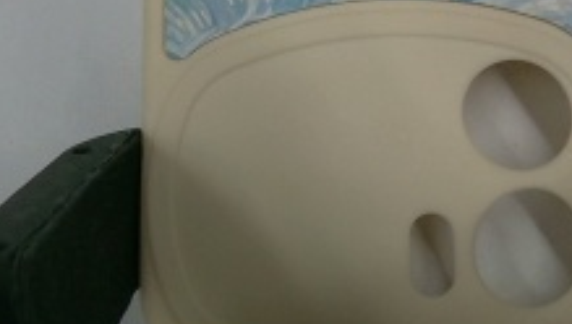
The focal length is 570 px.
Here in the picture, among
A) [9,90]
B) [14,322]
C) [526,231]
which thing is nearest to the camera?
[14,322]

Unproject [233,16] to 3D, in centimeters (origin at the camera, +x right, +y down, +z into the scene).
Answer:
(-0.8, -2.2, 8.5)

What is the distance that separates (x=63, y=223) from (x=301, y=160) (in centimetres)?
3.1

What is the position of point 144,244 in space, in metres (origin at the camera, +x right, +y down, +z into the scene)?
(-0.021, 0.012, 0.087)

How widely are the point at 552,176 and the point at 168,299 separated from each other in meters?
0.059

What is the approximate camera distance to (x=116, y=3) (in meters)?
0.130

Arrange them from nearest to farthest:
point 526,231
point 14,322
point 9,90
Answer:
point 14,322, point 526,231, point 9,90

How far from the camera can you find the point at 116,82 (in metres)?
0.128

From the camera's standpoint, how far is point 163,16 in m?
0.089

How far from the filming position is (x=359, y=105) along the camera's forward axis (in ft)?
0.261

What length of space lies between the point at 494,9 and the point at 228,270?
54mm

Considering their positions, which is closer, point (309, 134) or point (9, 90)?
point (309, 134)

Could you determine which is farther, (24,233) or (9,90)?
(9,90)

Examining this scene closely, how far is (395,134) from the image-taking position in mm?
79

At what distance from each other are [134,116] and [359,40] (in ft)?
0.210

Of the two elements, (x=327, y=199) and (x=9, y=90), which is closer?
(x=327, y=199)

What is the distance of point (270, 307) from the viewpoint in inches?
3.24

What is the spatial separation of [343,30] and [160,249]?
0.137 ft

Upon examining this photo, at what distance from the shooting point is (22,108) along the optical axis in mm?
130

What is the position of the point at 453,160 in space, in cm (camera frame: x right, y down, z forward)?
(2.3, 0.0, 7.8)

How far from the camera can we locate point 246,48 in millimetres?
84

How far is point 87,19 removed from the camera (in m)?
0.130

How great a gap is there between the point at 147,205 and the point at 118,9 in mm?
62
